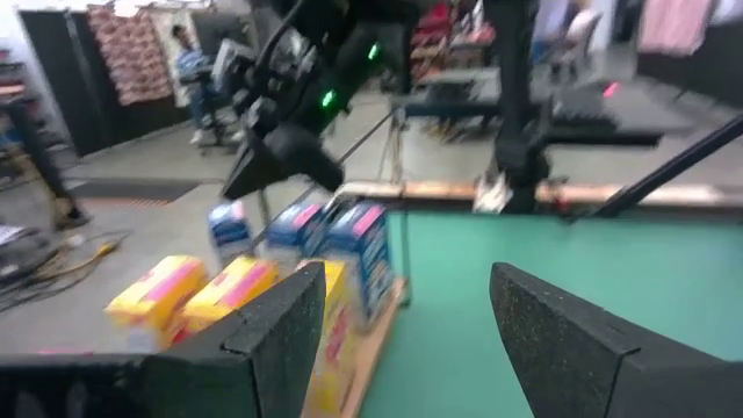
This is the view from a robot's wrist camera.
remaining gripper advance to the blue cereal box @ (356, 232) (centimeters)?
24.1 centimeters.

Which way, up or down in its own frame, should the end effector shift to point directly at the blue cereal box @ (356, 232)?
The gripper should go down.

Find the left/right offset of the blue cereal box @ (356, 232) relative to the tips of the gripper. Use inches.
Something like 1.1 inches to the left.

